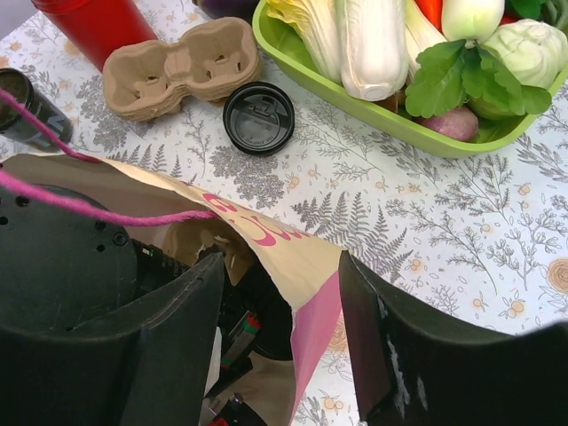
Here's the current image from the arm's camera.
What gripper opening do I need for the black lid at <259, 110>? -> about 3.6 in
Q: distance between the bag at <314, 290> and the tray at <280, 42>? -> about 17.1 in
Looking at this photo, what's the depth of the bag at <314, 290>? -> about 7.1 in
